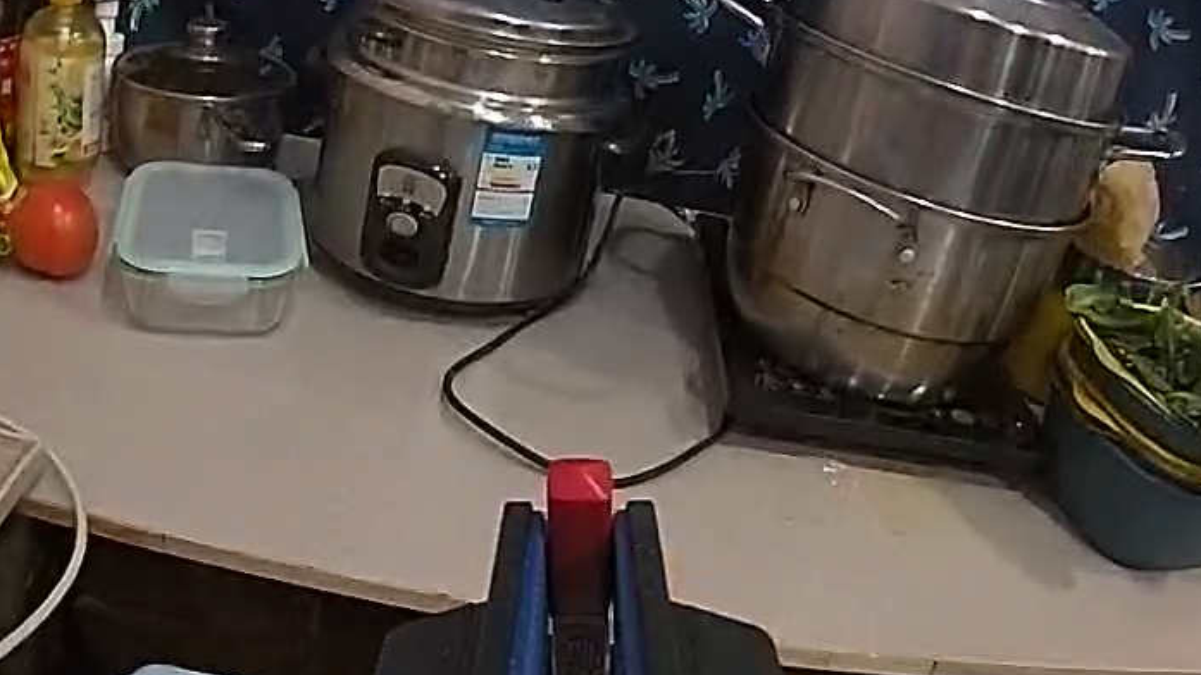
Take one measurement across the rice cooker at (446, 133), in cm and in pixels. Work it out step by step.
True size ≈ 22.4 cm
Endpoints: (325, 120), (604, 152)
Size in the image = sqrt((604 - 325)^2 + (152 - 120)^2) = 281 px
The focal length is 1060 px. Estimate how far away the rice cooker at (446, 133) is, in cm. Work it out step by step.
Depth = focal length * true size / size in the image = 1060 * 22.4 / 281 = 84.5 cm
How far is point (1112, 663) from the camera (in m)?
0.62
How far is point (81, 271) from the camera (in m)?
0.79
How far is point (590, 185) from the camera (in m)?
0.89
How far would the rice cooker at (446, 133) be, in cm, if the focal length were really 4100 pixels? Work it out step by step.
Depth = focal length * true size / size in the image = 4100 * 22.4 / 281 = 326.8 cm
